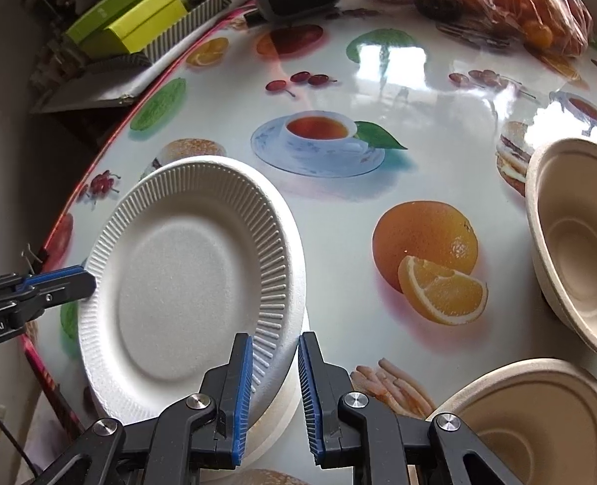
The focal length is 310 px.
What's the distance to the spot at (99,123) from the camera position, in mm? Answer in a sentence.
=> From the lens, the spot at (99,123) is about 801 millimeters away.
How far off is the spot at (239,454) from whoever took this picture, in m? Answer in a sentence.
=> In this image, the depth of the spot at (239,454) is roughly 0.06 meters.
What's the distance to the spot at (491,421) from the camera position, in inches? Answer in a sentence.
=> In camera coordinates, the spot at (491,421) has a depth of 4 inches.
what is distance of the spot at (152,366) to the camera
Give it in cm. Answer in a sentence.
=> The estimated depth of the spot at (152,366) from the camera is 15 centimeters.
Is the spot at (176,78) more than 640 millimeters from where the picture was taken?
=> No.
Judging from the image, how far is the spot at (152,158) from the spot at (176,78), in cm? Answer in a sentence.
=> In the real scene, the spot at (152,158) and the spot at (176,78) are separated by 14 centimeters, point to point.
